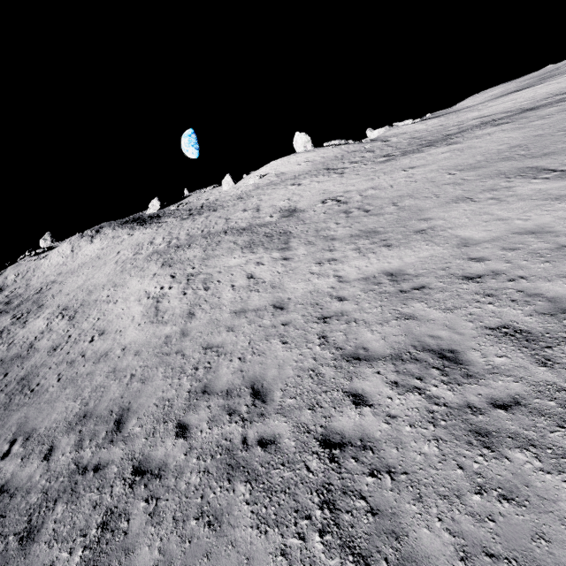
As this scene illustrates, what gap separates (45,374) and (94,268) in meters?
21.6

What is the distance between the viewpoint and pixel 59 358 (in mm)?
13602

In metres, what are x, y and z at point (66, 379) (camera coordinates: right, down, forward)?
(-8.63, 3.86, 11.29)

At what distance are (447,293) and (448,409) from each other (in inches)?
143

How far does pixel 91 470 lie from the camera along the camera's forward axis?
6.46m

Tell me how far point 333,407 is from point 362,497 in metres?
1.72

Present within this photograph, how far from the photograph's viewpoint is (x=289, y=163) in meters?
41.3

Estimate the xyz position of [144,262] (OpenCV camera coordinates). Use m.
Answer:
(-12.39, -1.86, 25.33)

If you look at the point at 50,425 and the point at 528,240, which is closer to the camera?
the point at 528,240

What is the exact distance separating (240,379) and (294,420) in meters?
2.26

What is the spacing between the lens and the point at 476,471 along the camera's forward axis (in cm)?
378

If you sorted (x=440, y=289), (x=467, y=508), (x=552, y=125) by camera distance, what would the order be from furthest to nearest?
1. (x=552, y=125)
2. (x=440, y=289)
3. (x=467, y=508)

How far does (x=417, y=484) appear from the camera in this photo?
12.8 ft

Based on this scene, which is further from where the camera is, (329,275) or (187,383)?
(329,275)

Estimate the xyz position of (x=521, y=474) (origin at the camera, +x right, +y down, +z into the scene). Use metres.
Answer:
(3.01, 2.42, 3.58)

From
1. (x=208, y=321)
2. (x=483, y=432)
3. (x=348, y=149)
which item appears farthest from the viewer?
(x=348, y=149)

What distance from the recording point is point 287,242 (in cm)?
1603

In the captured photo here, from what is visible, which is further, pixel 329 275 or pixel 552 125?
pixel 552 125

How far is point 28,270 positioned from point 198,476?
49.4 meters

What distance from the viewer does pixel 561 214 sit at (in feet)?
28.5

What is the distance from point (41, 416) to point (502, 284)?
14.3m

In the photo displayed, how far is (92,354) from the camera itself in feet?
42.0

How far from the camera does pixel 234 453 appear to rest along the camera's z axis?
548 centimetres
